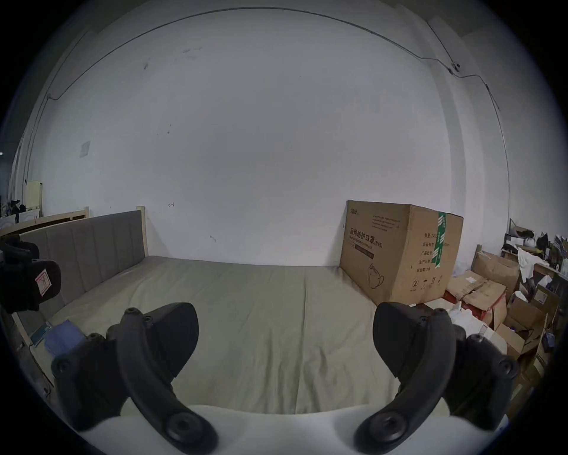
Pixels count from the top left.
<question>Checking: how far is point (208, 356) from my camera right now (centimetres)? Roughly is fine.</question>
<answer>36 cm from the camera.</answer>
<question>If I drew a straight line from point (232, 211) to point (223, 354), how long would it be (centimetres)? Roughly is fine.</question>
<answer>My estimate is 85 cm.</answer>
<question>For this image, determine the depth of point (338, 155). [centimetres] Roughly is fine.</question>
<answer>Approximately 106 cm.</answer>
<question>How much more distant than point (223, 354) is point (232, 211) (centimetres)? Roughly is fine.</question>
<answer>About 68 cm.</answer>
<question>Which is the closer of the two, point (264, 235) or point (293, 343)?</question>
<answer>Point (293, 343).</answer>
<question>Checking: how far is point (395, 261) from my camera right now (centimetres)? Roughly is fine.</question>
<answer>It's 62 cm away.</answer>
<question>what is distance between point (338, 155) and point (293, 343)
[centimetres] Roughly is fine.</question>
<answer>Looks like 112 cm.</answer>
